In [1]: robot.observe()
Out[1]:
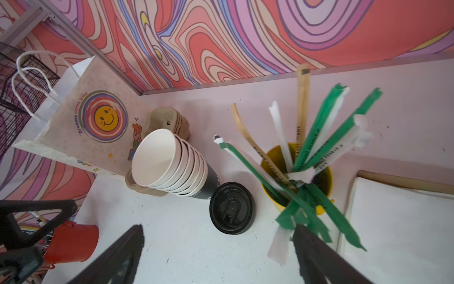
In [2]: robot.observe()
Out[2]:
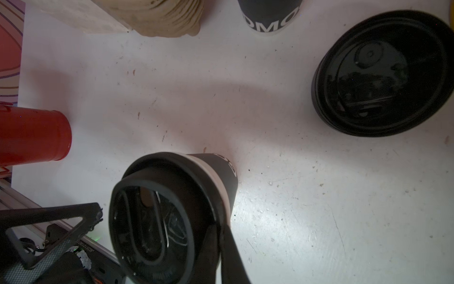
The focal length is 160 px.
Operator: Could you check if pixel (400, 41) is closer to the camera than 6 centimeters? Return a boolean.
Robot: False
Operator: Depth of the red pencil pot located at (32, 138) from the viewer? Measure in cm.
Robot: 24.2
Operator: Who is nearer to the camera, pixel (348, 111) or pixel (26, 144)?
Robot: pixel (348, 111)
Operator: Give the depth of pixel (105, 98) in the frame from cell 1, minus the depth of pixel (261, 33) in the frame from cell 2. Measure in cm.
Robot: 16.8
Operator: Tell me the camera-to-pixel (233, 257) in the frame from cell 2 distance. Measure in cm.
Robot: 6.9
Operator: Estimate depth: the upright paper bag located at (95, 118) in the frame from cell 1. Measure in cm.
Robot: 35.5
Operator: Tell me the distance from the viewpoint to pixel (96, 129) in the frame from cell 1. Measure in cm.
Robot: 36.0
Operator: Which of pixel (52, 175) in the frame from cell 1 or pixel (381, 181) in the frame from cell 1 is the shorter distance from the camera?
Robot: pixel (381, 181) in the frame from cell 1
